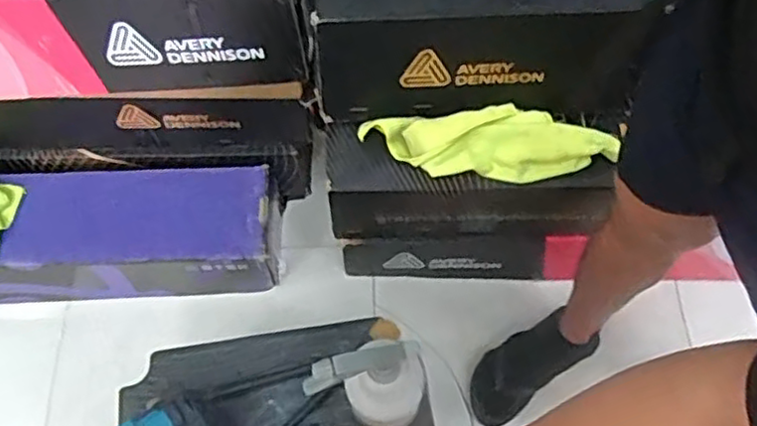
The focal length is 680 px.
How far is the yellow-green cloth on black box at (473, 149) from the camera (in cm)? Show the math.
Edge pixels: (359, 141), (619, 141)
Actual span ≈ 39.5 cm
Span in the image = 619 - 359 = 260 px
Depth = focal length × actual span / span in the image = 680 × 39.5 / 260 = 103.3 cm
